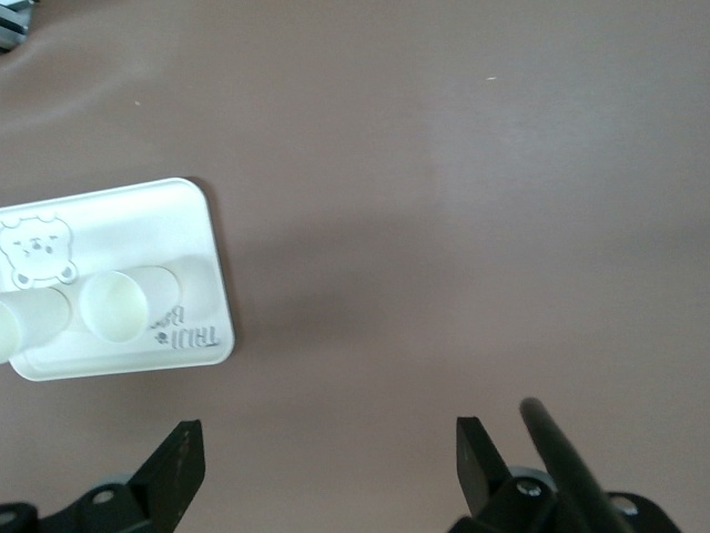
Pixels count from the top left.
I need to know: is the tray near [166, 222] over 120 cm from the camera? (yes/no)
no
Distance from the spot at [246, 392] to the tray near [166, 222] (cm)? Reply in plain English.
Roughly 22.2 cm in a straight line.
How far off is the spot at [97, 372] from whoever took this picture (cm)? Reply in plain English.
I'd say 54.2 cm.
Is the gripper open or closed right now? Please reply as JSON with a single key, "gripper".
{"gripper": "open"}
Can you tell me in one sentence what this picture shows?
A white tray with a bear drawing holds two white cups on a plain brownish surface, with the black fingers of a gripper at the bottom of the view.
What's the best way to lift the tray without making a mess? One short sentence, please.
Keep it level as you lift so the white cups on it don't tip or slide off.
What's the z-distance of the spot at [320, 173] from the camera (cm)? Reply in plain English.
Approximately 46.2 cm.
